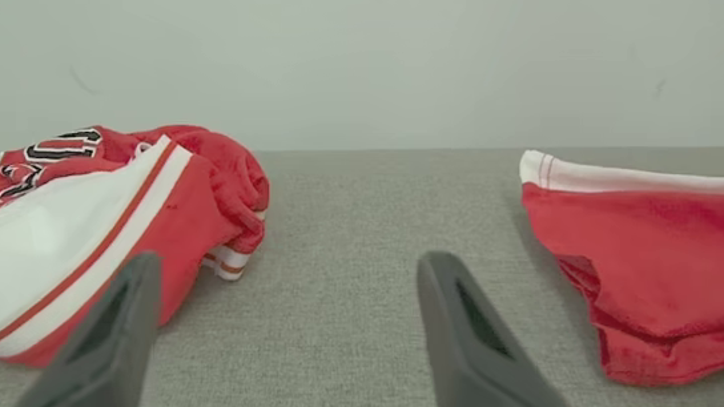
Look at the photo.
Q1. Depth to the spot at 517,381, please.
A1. The spot at 517,381 sits 0.080 m from the camera.

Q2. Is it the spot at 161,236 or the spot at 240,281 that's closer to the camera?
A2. Between the spot at 161,236 and the spot at 240,281, the lens is nearest to the spot at 161,236.

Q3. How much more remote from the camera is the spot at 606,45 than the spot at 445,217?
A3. Relative to the spot at 445,217, the spot at 606,45 is further back by 0.260 m.

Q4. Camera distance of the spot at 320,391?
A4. The spot at 320,391 appears at a camera distance of 0.249 m.

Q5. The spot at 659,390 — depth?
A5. From the lens, the spot at 659,390 is about 0.252 m away.

